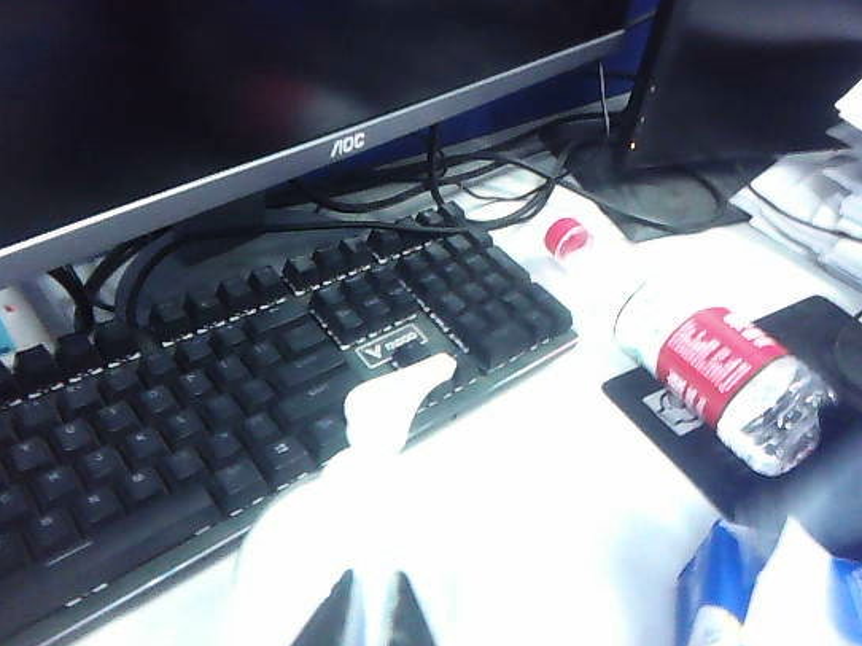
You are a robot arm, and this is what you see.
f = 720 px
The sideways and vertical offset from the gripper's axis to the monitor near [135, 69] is 109 mm left and 21 mm up.
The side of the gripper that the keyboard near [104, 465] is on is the left.
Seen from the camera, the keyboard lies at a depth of 323 mm.
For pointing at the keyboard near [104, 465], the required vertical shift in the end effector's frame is down.
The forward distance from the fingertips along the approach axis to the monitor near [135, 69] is 214 mm.
